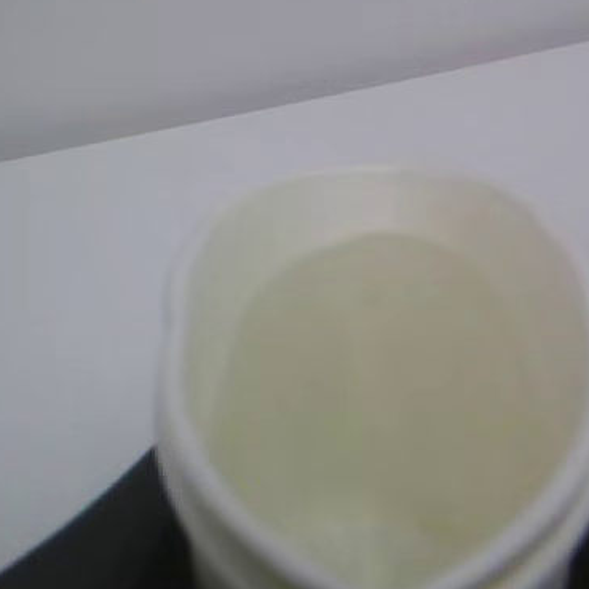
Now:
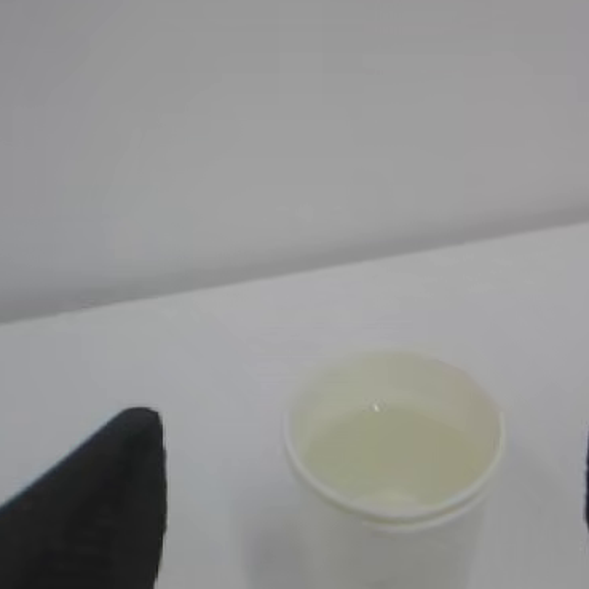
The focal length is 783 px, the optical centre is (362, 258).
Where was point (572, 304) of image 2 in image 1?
[583, 121]
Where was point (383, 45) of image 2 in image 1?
out of view
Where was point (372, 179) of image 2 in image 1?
out of view
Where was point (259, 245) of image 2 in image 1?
[121, 67]
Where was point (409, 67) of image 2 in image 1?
out of view
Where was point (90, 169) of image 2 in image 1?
out of view
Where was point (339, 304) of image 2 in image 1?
[248, 145]
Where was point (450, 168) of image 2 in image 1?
out of view
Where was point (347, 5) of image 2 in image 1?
out of view
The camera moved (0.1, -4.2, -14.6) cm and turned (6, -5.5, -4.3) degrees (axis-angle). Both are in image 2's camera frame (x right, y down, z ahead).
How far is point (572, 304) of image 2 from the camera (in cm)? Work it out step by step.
In image 1: (583, 121)
Lens distortion: small
With the camera's turn undone = (583, 121) rotated by (-6, 5.5, 4.3) degrees = (670, 221)
Parallax in x = 670 - 572 = 98 px
Pixels from centre = 670 - 362 = 308 px
Depth = (focal length · move right - pixels from centre · move ahead) / parallax = (783 · 0.1 - 308 · (-14.6)) / 98 = (78.3 - (-4496.8)) / 98 = 4575.1 / 98 = 46.7 cm
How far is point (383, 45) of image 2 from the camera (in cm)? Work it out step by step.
In image 1: out of view, so can't triangulate
Depth by eye ≈ 44.7 cm
